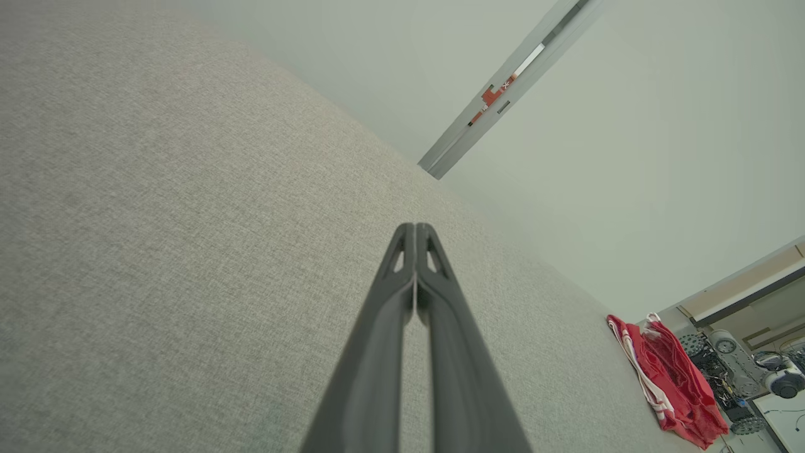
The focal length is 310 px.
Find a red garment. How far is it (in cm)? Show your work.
Location: (677, 391)
Edge pixels: (643, 389), (692, 364)
Apparent size = sqrt((692 - 643)^2 + (389 - 364)^2) = 55 px
True size: about 8.4 cm
Depth = focal length * true size / apparent size = 310 * 8.4 / 55 = 47.3 cm
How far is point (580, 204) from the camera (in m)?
0.84
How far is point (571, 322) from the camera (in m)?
0.44
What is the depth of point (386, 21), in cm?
64.0
